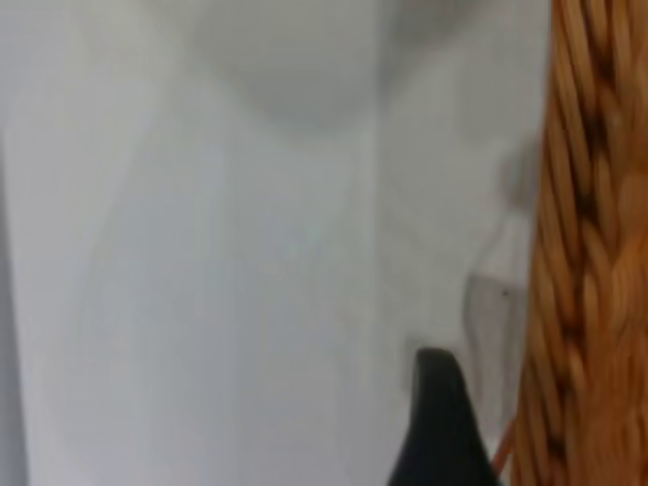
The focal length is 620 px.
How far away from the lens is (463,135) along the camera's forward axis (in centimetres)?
20.4

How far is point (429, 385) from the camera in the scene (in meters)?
0.112

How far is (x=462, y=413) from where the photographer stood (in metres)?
0.102

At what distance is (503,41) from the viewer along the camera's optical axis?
19.5 centimetres

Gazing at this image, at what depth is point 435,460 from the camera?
0.088 m

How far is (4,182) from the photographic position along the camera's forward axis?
292 millimetres

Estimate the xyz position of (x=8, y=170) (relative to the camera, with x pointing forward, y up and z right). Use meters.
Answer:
(0.291, 0.037, -0.149)

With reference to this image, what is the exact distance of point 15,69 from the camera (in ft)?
0.924

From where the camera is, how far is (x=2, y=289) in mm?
302

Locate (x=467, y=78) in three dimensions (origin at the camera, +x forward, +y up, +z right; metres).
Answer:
(0.201, 0.055, 0.044)

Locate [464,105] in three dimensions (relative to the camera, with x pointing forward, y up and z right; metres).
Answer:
(0.202, 0.047, 0.043)

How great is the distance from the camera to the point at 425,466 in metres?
0.086
